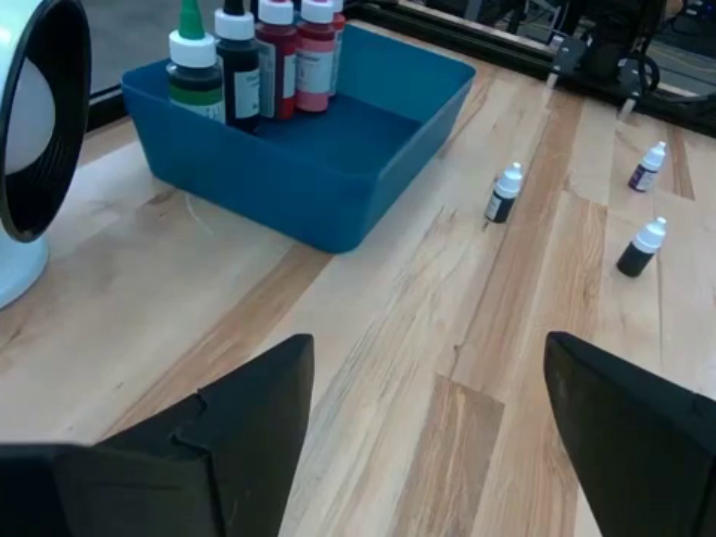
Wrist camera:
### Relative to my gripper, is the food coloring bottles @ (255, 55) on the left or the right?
left

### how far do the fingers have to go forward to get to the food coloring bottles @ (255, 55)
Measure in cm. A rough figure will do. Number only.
29

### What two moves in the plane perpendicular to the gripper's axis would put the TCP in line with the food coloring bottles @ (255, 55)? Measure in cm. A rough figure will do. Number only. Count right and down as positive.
-11, -9

